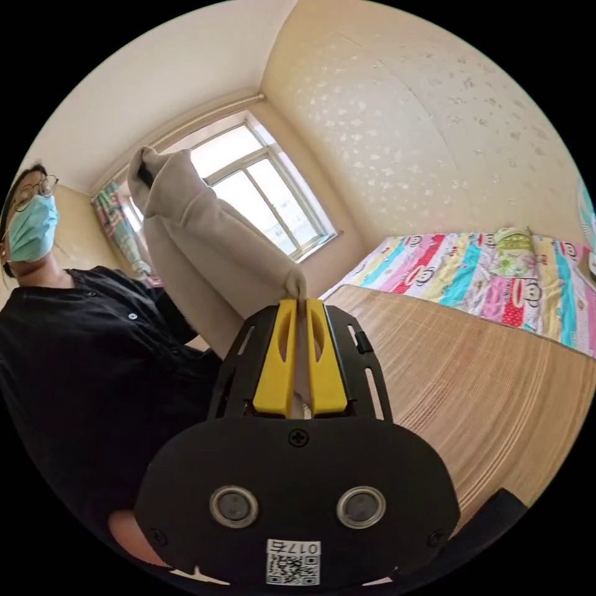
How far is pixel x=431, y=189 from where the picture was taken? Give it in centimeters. 97.8cm from the camera.
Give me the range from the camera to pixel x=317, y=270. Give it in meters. The depth is 2.095m.
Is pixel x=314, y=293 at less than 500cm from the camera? yep
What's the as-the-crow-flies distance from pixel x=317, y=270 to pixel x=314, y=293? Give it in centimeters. approx 27.7cm
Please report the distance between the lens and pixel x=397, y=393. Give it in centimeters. It's about 54.1cm away.
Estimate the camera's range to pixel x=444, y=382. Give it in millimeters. Around 446mm.
